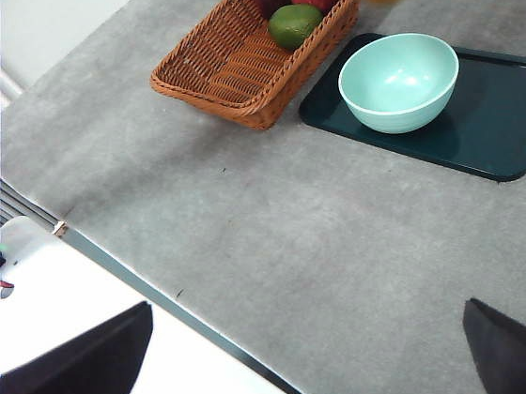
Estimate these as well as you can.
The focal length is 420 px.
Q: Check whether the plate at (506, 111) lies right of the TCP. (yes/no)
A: Yes.
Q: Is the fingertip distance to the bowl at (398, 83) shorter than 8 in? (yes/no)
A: No.
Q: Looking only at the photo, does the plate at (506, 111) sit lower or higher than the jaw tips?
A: Higher.
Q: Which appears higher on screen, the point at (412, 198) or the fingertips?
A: The point at (412, 198).
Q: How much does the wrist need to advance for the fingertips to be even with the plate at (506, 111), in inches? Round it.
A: Approx. 13 in.
